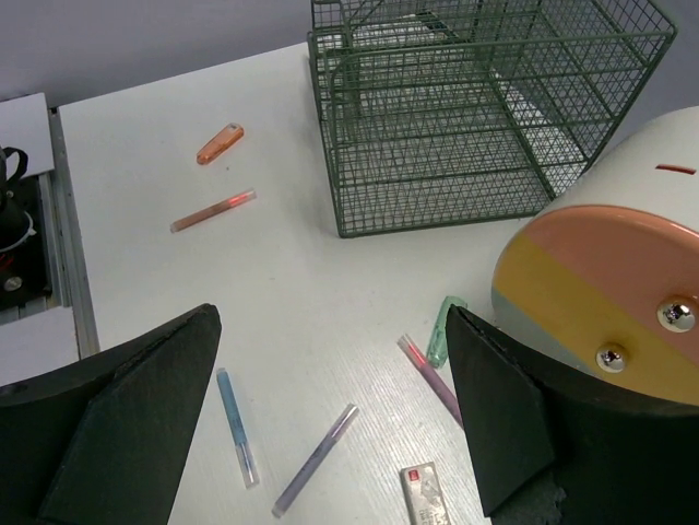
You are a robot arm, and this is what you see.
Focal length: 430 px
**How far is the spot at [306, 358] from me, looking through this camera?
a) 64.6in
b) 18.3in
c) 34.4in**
b)

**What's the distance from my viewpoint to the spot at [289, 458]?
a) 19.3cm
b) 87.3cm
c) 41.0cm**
c)

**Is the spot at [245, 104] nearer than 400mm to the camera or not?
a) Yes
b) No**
b)

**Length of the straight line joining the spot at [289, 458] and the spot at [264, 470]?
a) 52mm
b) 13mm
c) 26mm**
c)

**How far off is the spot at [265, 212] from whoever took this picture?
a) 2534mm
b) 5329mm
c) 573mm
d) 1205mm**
c)

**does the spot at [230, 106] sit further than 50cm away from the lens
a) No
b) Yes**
b)

